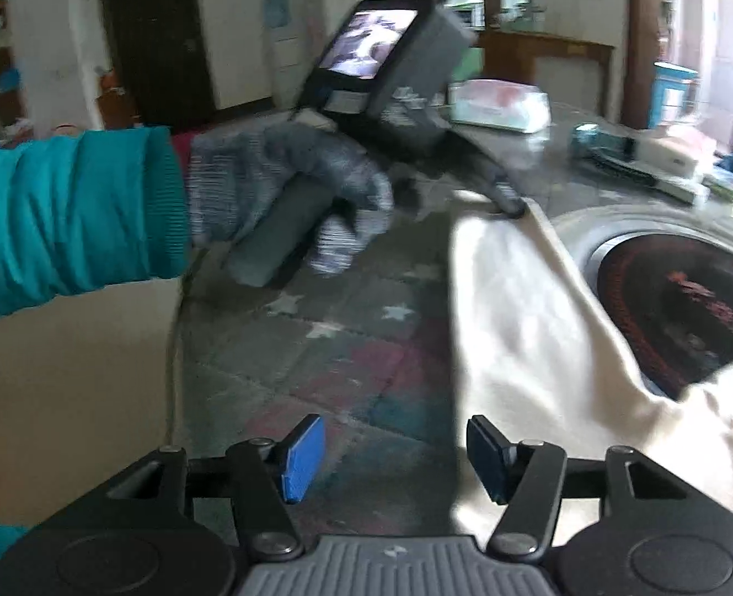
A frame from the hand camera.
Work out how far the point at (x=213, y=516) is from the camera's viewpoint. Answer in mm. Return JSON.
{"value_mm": 154}
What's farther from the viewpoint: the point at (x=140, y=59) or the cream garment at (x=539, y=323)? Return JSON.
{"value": "point at (x=140, y=59)"}
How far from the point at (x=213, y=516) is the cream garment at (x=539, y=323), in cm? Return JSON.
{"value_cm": 20.3}
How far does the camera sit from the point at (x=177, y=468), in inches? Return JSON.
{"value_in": 3.0}
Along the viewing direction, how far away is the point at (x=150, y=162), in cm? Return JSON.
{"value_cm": 20.3}
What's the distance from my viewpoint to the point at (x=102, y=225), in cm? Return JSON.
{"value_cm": 19.9}
